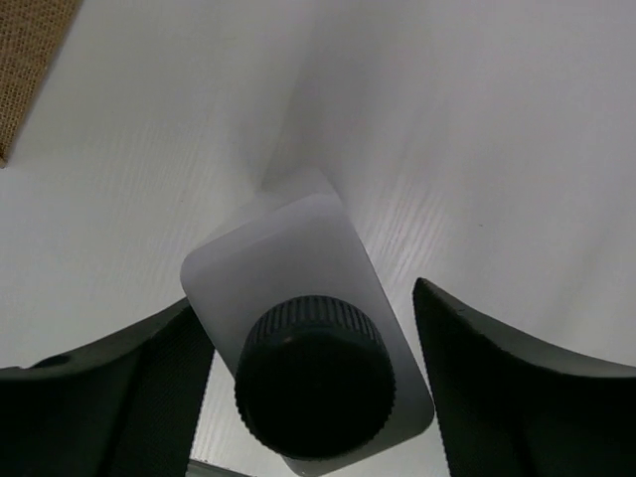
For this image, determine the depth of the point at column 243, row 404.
It's about 81 mm away.
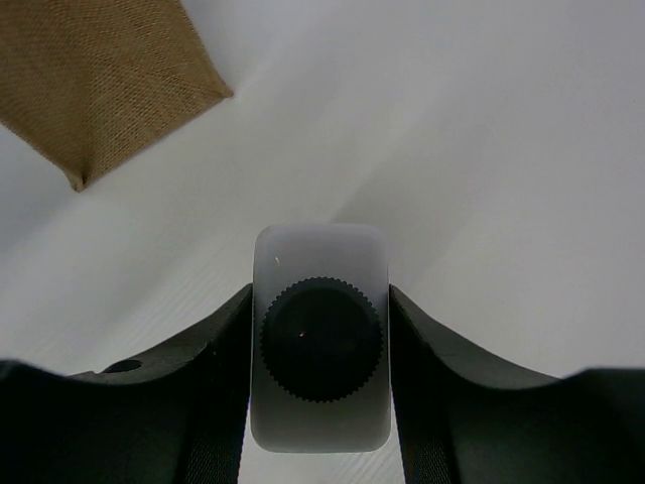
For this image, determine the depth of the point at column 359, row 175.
It's about 309 mm away.
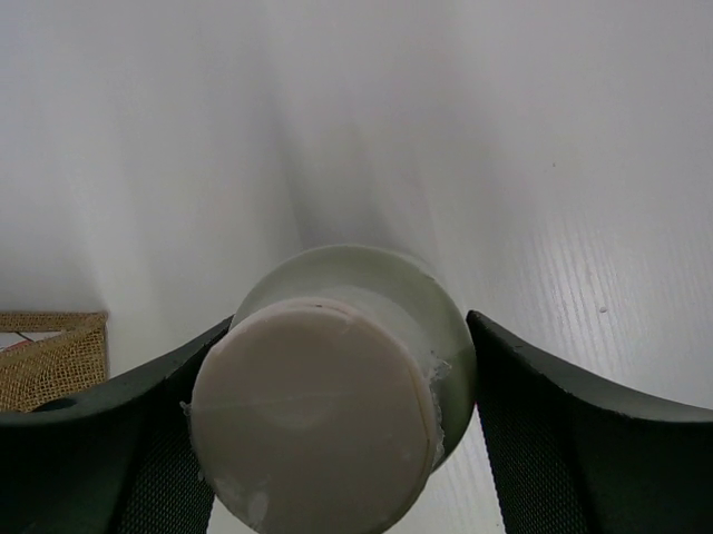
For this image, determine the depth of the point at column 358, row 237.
It's about 231 mm away.
